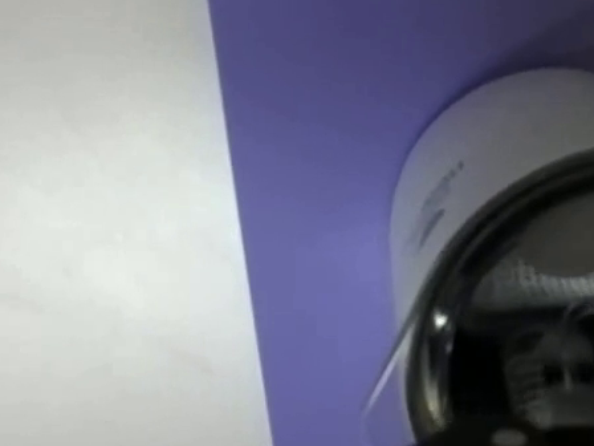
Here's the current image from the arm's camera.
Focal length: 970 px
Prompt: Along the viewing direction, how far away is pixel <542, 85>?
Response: about 23.0 cm

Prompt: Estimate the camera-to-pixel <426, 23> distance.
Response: about 25.1 cm

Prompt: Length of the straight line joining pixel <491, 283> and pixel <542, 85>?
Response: about 7.3 cm

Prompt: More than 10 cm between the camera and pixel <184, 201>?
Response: yes

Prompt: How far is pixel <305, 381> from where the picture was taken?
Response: about 28.2 cm

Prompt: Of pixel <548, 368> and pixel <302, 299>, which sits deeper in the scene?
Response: pixel <302, 299>

